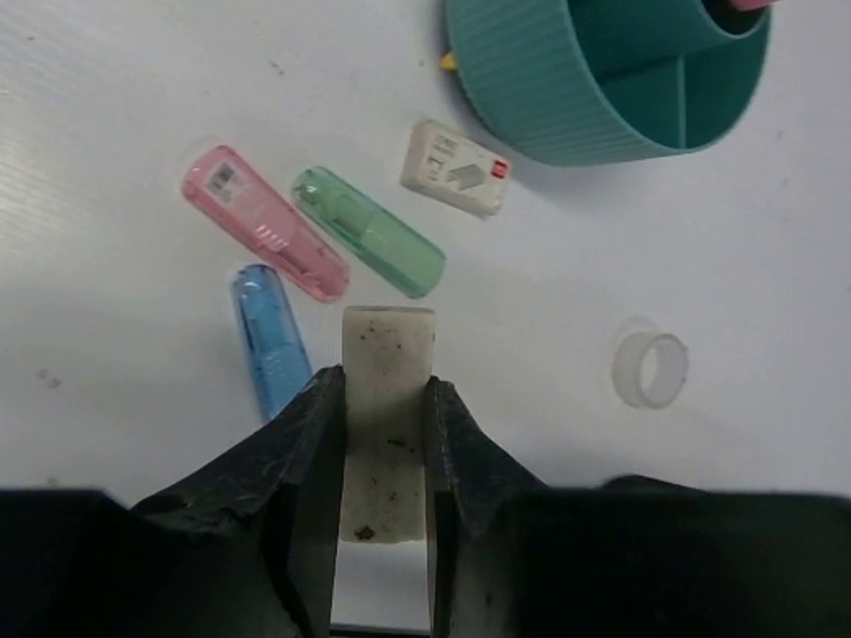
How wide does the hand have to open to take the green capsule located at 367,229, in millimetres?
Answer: Just about 26mm.
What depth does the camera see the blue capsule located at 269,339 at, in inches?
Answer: I'd estimate 10.9in.
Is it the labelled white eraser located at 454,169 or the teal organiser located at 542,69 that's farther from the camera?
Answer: I'd go with the labelled white eraser.
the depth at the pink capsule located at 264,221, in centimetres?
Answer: Roughly 27.2cm.
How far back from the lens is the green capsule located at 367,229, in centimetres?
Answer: It's 29.9cm away.
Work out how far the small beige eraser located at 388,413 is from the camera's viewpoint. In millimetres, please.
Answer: Its depth is about 144mm.
